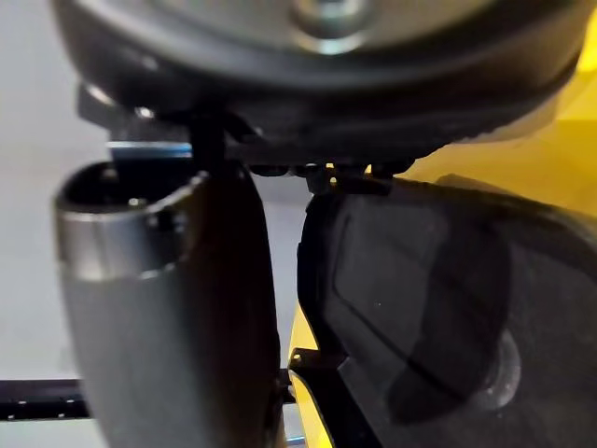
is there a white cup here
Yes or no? No.
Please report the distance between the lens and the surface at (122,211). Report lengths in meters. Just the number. 0.037
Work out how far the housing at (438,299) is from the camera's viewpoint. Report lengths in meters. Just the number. 0.147
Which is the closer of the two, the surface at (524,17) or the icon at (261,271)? Not visible.
